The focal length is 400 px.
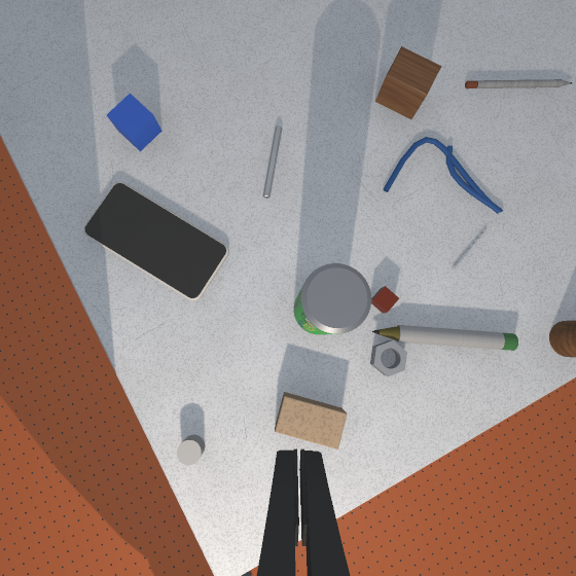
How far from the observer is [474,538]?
40.70 inches

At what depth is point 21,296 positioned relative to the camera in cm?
107.3

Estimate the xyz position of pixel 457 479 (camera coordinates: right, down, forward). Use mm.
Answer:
(441, 500, 1050)

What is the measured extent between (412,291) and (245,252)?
0.186m

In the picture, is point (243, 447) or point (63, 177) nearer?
point (243, 447)

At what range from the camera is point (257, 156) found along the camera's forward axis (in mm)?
448

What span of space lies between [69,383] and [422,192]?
1002mm

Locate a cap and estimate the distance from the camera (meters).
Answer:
(190, 450), 0.388 meters

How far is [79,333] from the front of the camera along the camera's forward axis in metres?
1.066

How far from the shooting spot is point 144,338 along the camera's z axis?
42.1cm

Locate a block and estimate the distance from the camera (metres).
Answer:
(384, 299), 0.414 metres

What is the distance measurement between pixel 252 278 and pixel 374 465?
23.1cm

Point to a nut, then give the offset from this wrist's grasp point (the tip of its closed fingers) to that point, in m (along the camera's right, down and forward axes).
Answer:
(398,361), offset (0.111, 0.028, 0.302)

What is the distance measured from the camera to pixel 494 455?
1.060 meters

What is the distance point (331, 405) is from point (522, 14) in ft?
1.664

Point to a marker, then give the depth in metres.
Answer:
[451, 337], 0.412 metres

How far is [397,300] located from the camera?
1.422 ft

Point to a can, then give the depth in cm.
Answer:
(332, 300), 29.6 cm

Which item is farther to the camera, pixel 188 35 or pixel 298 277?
pixel 188 35

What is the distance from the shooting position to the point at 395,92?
0.429 m

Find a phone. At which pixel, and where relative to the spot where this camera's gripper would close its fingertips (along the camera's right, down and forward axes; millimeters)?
[156,241], offset (-141, -97, 313)

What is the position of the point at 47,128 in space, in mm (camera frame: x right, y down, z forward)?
(-265, -177, 445)

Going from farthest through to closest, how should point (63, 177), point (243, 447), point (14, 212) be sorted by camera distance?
point (14, 212)
point (63, 177)
point (243, 447)
